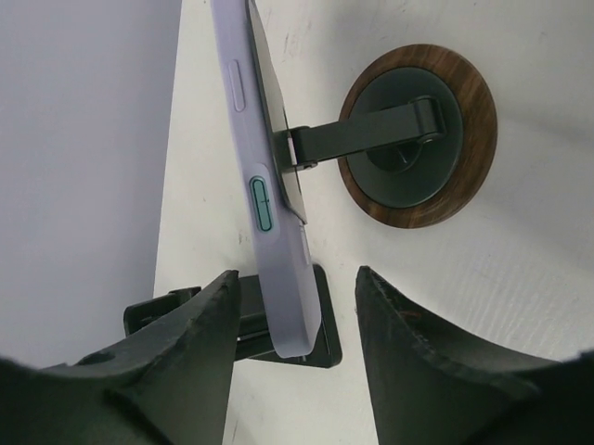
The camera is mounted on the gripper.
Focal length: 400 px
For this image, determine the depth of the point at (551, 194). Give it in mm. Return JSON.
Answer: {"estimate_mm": 158}
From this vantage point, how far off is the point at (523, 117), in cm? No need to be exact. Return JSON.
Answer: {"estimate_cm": 16}
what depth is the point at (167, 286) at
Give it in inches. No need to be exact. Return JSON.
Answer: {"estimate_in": 19}
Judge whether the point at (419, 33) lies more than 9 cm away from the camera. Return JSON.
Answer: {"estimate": true}
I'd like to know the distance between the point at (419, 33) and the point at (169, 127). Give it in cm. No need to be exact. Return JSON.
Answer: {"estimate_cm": 34}
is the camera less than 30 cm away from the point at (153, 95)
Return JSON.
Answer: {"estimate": false}
